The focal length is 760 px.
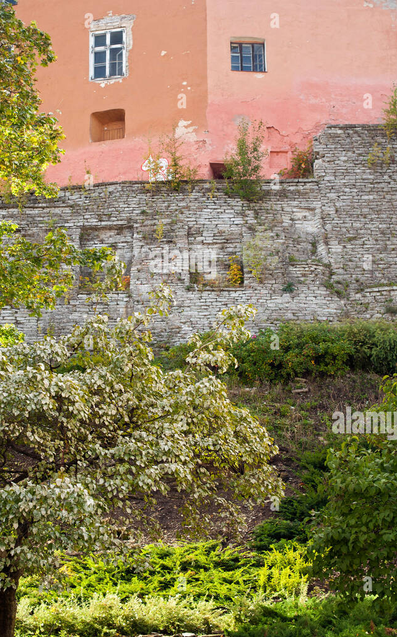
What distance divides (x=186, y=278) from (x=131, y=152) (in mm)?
5369

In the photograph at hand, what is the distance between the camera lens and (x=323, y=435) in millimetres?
14966

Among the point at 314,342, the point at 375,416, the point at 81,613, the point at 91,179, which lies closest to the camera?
the point at 375,416

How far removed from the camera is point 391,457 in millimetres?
7667

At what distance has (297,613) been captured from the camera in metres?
9.29

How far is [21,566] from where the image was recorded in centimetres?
735

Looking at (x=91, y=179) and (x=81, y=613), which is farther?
(x=91, y=179)

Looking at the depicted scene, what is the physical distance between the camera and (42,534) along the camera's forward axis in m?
7.21

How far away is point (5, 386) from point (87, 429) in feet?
4.56

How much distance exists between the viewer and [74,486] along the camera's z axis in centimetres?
738

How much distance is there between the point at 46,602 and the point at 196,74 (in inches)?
652

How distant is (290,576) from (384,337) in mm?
7764

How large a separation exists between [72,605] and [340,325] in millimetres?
9960

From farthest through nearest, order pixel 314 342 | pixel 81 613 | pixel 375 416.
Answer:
pixel 314 342
pixel 81 613
pixel 375 416

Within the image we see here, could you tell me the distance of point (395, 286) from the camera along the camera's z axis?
19.3 m

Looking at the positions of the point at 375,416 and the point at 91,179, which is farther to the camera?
the point at 91,179

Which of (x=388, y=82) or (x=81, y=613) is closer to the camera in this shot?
(x=81, y=613)

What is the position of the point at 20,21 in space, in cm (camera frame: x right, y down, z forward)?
(-289, -481, 1204)

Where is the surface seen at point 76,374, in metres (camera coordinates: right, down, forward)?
(-1.42, 0.65, 8.80)

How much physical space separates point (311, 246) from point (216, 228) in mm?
2598

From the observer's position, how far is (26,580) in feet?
37.7

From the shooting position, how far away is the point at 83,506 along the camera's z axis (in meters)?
7.14

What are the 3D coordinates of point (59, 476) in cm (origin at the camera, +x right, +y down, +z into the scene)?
(-141, 160, 767)
